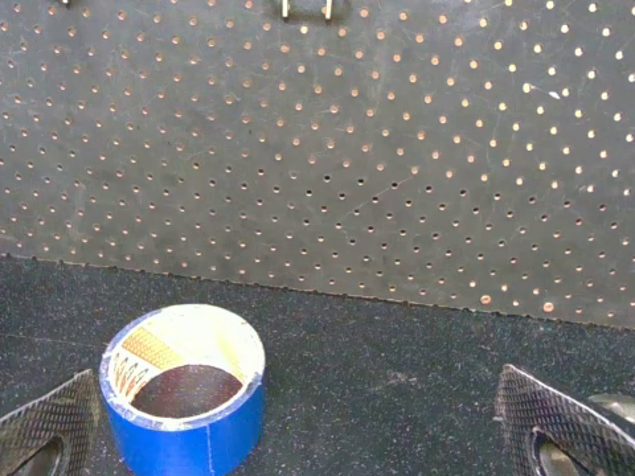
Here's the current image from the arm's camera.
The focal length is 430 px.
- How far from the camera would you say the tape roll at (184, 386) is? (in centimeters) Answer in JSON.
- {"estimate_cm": 28.0}
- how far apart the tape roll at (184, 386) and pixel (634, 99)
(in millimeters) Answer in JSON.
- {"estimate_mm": 353}
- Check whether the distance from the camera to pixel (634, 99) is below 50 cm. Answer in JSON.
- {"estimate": true}
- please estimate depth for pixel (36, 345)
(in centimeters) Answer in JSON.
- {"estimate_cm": 29.8}
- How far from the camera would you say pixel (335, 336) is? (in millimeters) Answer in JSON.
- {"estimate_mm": 333}
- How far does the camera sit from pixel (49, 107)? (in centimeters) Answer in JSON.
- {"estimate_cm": 32.8}
